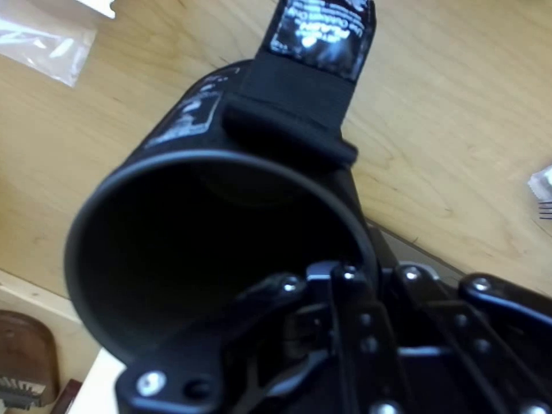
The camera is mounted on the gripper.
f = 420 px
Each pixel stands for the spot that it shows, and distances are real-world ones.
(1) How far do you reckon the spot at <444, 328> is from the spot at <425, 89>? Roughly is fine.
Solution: 22 centimetres
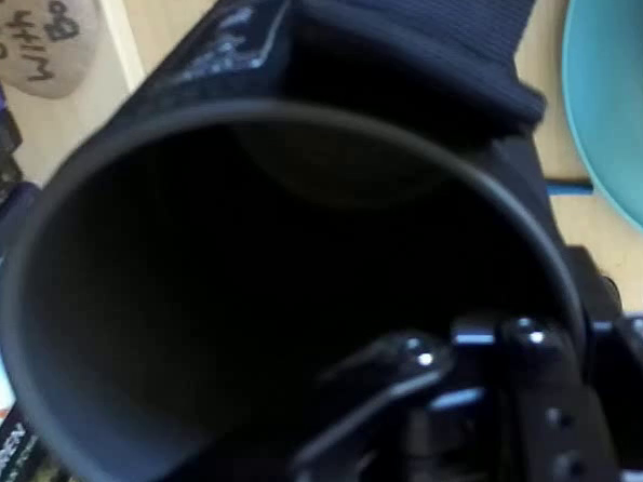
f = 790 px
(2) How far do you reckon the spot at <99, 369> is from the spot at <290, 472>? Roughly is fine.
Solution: 9 centimetres
